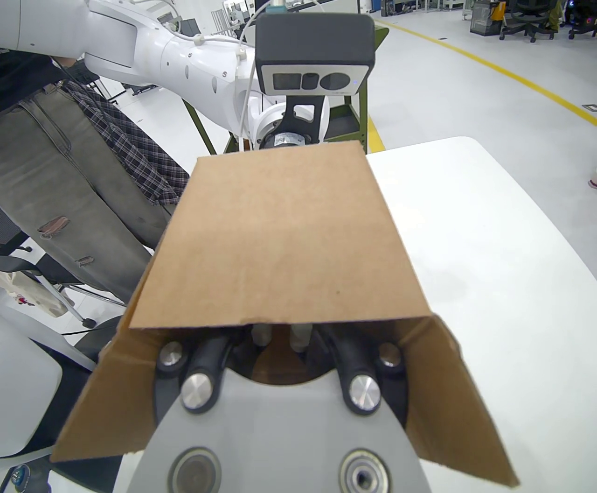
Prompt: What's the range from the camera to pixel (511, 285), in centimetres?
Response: roughly 25.9 cm

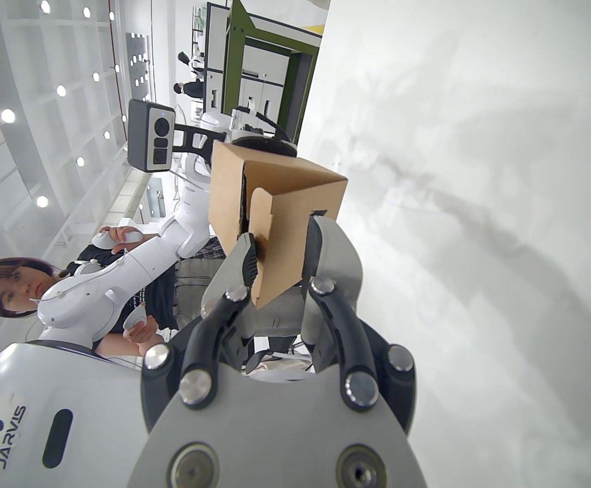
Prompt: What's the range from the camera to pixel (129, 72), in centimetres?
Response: roughly 499.6 cm

